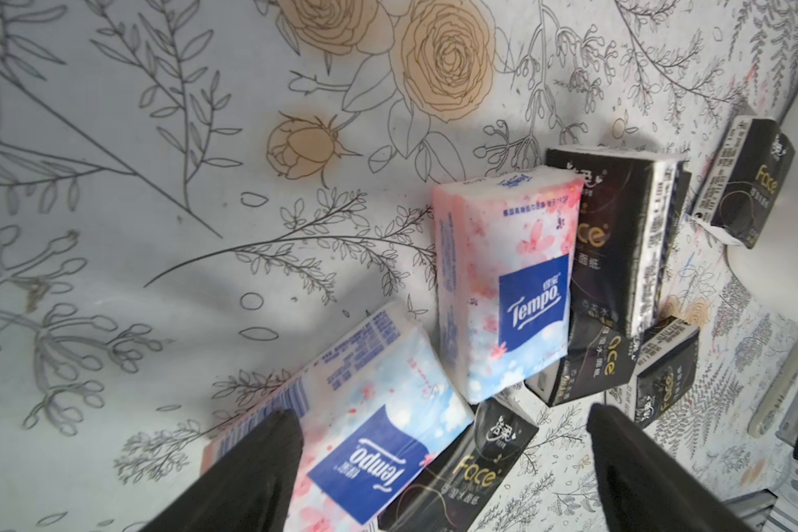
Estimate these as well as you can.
### Quick check: fingertips to the pink packet @ 381,427, along the approach axis, how far? (in inches) Return JSON.
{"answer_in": 0.3}

### Does the pink packet @ 381,427 lie left or right of the jaws? Return JSON.
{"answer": "left"}

### How far is the black packet @ 472,471 beyond where the jaws currently end, along the gripper axis? (in inches) Return JSON.
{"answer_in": 0.9}

### how much sideways and how much vertical for the gripper to target the black packet @ 472,471
(in inches) Return JSON. Count right and up as positive.
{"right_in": 0.6, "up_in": -2.5}

